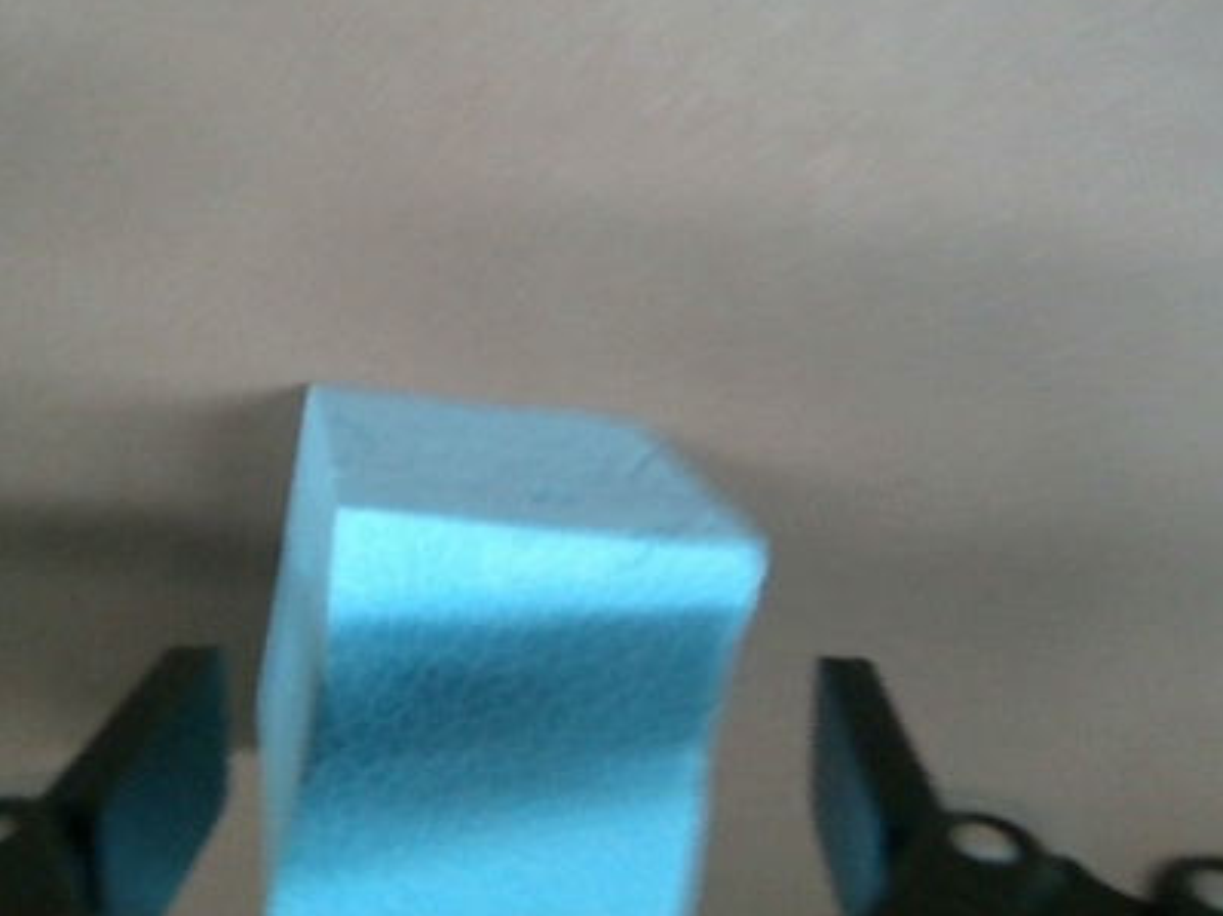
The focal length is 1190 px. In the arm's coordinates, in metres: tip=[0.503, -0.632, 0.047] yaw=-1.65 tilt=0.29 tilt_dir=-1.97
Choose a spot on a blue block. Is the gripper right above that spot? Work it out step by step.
Blue block: pixel (498, 696)
Spot straight below the gripper: (520, 743)
Offset right in the picture ≈ -0.004 m
Offset up in the picture ≈ 0.015 m
Picture right, in the arm's axes = (cos(yaw), sin(yaw)) = (cos(-1.65), sin(-1.65)) = (-0.079, -0.997)
Picture up, in the arm's axes = (-sin(yaw), cos(yaw)) = (0.997, -0.079)
Move = offset right × picture right + offset up × picture up = -0.004 × (-0.079, -0.997) + 0.015 × (0.997, -0.079) = (0.015, 0.003) m
New position = tip + move = (0.503, -0.632) + (0.015, 0.003) = (0.518, -0.629) m
Distance to move = √(0.015² + 0.003²) = 0.015 m
Lined up (within 0.02 m)? 0.015 < 0.02, so yes
